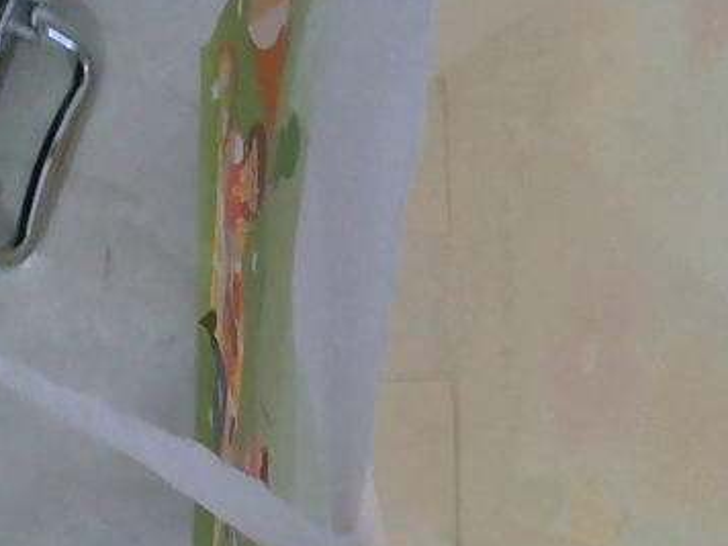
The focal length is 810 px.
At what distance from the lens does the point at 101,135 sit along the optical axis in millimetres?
341

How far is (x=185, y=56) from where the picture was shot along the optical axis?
13.96 inches

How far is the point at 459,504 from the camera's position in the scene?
10.92 inches

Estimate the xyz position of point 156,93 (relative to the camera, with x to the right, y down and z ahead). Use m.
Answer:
(-0.091, -0.078, 0.349)

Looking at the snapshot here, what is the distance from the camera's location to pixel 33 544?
0.314m

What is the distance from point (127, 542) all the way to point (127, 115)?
0.181 metres

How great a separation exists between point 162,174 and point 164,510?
0.467 feet

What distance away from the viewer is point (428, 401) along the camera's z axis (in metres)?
0.284

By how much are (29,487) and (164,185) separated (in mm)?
137

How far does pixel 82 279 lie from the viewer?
1.089 feet

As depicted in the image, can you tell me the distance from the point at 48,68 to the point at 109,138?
0.038m

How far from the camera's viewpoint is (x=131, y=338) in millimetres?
333

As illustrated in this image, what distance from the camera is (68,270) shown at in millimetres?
331

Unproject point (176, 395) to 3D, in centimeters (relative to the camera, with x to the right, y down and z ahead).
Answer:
(-7.9, 5.2, 33.5)

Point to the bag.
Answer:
[669, 221]
